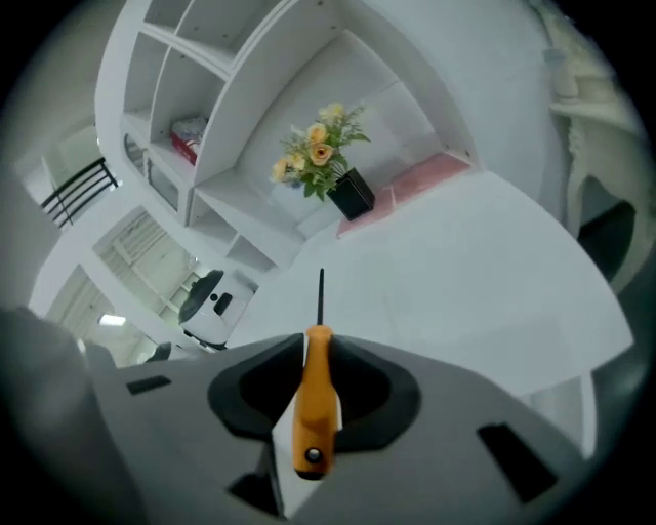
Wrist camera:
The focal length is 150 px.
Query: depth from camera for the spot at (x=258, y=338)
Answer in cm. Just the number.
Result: 42.8
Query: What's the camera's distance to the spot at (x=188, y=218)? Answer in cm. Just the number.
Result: 60.2
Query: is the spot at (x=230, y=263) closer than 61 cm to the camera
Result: No.
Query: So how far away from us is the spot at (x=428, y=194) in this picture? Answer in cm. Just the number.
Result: 30.1
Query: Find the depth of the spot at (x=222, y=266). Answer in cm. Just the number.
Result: 132.2
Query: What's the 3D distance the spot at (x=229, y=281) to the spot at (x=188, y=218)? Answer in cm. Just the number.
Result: 61.3
